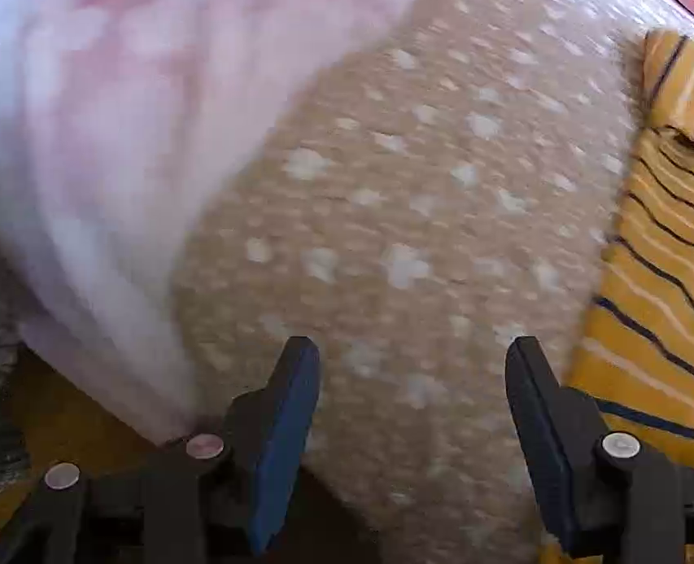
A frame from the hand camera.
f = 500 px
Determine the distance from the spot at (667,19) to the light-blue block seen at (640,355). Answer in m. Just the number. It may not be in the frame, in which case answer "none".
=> none
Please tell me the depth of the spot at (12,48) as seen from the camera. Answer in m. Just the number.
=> 0.19
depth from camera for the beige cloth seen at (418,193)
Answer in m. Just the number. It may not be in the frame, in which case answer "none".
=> 0.22
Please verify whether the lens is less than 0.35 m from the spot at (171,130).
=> Yep
